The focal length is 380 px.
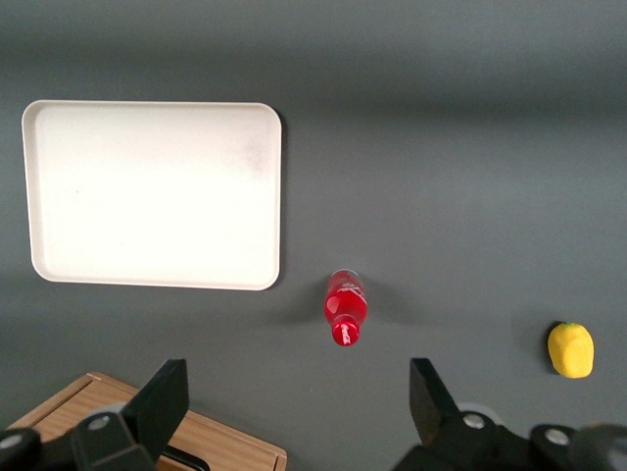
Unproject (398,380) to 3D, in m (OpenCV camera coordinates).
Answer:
(0.122, 0.221, 0.575)

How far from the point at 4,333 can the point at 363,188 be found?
0.607 metres

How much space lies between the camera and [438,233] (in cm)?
54.6

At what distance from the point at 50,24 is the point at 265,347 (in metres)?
0.560

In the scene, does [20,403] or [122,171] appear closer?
[122,171]

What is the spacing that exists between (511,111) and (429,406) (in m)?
0.524

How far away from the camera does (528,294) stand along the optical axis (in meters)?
0.552

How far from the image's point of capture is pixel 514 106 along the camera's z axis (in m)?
0.520

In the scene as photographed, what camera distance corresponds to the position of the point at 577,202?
53.3 centimetres

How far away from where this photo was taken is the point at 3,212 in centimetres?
56.9

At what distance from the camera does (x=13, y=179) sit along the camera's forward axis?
0.562m

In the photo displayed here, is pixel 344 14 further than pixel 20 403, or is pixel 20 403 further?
pixel 20 403

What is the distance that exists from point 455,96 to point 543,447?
1.696 ft

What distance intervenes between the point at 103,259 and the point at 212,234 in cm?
17.5

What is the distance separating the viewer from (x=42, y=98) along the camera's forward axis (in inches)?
21.45

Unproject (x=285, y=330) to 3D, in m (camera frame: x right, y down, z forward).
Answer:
(-0.050, 0.143, 0.573)

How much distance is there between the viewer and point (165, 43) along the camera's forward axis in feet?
1.733

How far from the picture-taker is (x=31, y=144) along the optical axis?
0.553 metres

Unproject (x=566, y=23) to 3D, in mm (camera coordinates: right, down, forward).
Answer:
(336, -287, 505)

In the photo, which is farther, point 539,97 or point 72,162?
point 72,162

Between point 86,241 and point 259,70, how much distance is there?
0.364 m
